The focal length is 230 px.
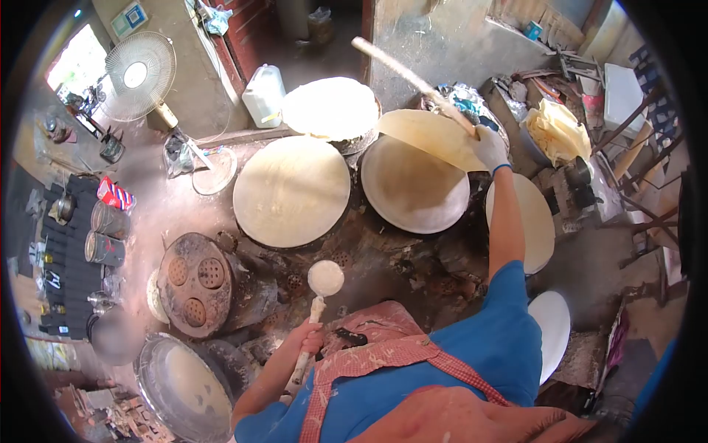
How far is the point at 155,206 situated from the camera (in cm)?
159.7

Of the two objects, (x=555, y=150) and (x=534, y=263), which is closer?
(x=534, y=263)

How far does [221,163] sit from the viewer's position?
1.598 m

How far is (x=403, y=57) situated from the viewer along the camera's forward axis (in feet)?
3.628

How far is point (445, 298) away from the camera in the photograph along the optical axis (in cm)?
128.1

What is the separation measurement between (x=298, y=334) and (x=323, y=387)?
7.73 inches

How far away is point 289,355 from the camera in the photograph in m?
0.395

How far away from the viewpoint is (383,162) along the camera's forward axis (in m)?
0.713

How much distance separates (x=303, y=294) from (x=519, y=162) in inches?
64.12

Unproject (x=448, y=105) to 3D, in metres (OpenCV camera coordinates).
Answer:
(0.212, -0.257, 0.410)

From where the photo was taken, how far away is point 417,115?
1.622 ft

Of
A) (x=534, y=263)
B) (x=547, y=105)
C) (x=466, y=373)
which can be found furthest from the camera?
(x=547, y=105)

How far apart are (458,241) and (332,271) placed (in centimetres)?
60.2

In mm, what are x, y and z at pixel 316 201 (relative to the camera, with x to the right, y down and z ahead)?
(-103, -67, 674)

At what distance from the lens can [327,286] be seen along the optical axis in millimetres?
584

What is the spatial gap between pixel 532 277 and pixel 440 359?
1.360 meters

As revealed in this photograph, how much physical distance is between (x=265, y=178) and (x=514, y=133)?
144.6cm

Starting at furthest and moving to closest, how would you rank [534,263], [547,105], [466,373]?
[547,105], [534,263], [466,373]

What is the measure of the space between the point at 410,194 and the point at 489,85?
1336mm

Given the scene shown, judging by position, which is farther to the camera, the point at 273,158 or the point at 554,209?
the point at 554,209

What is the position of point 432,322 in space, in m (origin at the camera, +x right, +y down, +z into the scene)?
(0.537, 0.644, 1.316)

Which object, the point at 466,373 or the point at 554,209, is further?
the point at 554,209

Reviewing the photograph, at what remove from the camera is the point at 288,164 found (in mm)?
715
